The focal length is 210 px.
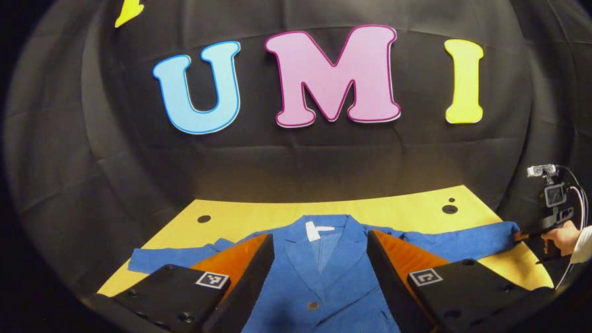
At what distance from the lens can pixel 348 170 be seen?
64.4 centimetres

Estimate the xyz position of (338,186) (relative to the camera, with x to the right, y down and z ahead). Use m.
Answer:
(0.139, 0.077, 0.686)

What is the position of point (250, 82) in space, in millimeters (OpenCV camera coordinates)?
(-132, -264, 539)

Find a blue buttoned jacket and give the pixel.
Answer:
[320,289]

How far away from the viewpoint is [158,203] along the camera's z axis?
0.828 meters

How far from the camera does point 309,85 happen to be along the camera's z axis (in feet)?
1.686

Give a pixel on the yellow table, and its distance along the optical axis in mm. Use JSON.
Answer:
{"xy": [396, 214], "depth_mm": 610}

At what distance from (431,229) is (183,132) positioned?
2.926ft

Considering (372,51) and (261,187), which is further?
(261,187)

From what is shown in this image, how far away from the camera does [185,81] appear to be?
0.549 m

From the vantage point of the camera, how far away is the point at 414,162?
23.68 inches

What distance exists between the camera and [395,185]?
65.0 cm

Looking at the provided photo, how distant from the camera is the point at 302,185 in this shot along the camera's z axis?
707mm

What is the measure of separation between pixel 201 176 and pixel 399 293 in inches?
31.85

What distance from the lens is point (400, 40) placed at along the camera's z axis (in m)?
0.394

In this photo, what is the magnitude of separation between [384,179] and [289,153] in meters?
0.318

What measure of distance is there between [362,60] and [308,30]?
6.49 inches

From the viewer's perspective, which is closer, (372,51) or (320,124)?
(372,51)
